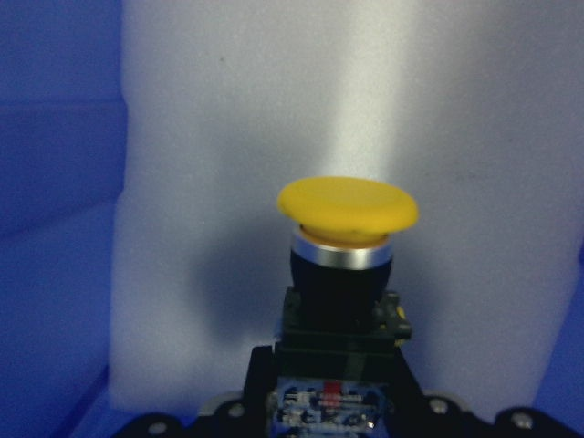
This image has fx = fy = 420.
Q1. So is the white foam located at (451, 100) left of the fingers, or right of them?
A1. Right, judging by the image.

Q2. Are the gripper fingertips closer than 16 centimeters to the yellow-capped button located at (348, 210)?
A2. yes

